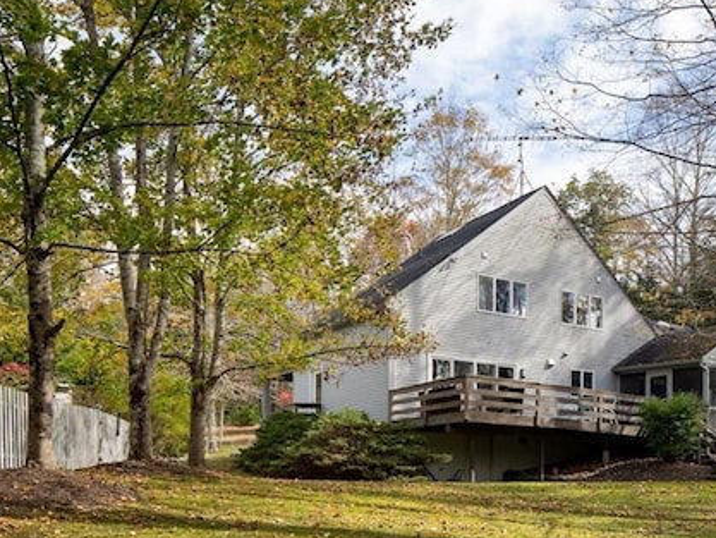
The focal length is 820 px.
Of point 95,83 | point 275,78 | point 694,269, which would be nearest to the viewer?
point 95,83

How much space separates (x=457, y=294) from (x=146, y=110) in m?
15.0

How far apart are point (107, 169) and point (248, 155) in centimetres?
300

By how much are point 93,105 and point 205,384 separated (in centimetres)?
908

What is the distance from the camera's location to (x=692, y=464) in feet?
65.9

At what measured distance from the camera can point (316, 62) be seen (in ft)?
39.9

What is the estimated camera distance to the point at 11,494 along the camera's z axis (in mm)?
8225

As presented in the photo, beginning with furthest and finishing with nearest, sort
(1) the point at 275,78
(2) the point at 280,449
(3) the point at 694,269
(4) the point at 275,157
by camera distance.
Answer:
(2) the point at 280,449 → (3) the point at 694,269 → (4) the point at 275,157 → (1) the point at 275,78

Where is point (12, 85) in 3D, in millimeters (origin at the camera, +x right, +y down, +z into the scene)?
(-3670, -1952, 8987)

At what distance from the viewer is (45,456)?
9.61 metres

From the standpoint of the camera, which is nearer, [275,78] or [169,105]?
[169,105]

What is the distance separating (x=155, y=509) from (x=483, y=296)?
16068mm

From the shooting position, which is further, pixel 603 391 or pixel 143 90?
pixel 603 391

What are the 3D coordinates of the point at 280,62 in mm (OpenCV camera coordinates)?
(-1081, -2902, 11726)

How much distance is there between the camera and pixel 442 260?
22.8m

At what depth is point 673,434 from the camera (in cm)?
2053

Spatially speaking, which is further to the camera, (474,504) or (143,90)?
(474,504)

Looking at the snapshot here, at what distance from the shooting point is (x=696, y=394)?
2367 centimetres

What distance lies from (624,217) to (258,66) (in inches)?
207

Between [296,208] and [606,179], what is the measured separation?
1438 inches

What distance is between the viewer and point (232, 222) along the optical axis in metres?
9.96

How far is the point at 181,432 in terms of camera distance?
82.0ft

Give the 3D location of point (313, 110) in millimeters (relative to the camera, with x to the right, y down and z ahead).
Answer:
(-591, -2111, 11085)
